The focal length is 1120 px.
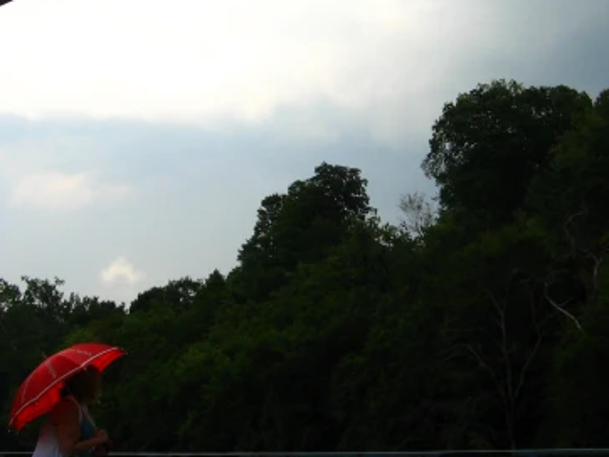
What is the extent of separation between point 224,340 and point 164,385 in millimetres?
4834

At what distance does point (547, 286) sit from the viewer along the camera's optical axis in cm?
4401

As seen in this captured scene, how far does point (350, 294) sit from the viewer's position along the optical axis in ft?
197

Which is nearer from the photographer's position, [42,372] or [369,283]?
[42,372]

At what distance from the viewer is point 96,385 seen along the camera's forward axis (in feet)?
16.9

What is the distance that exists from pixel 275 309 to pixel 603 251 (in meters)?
29.1

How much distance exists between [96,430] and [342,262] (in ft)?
201

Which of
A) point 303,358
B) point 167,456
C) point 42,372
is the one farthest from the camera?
point 303,358

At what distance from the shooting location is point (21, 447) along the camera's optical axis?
7858 centimetres

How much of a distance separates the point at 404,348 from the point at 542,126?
30.8 meters

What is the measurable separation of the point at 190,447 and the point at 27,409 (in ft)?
192

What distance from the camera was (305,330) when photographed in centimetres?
5907

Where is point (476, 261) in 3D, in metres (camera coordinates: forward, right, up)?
(45.06, 6.95, -1.33)

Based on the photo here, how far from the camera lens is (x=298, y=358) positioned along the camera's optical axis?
58.0 metres

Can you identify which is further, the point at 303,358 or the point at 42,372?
the point at 303,358

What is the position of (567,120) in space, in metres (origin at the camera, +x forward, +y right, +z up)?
(74.09, 17.67, 7.25)

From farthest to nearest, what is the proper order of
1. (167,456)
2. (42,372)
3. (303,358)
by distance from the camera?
(303,358) → (167,456) → (42,372)

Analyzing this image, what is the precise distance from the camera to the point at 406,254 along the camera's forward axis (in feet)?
185

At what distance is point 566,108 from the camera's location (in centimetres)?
7496

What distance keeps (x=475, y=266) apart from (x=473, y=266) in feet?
0.24

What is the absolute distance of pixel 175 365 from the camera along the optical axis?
6925cm

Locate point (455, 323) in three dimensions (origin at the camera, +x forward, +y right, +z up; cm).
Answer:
(4615, 619, -390)
